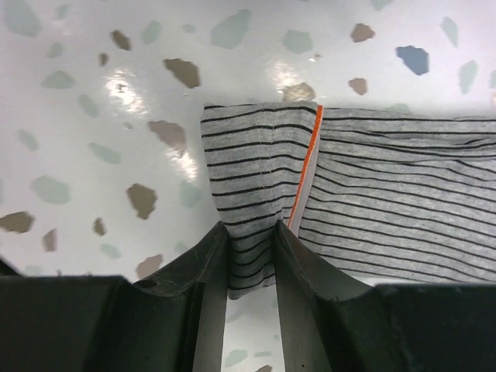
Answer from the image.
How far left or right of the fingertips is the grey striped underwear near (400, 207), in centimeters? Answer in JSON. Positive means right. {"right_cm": 8.2}
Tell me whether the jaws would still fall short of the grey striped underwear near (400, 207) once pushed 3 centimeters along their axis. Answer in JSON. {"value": false}
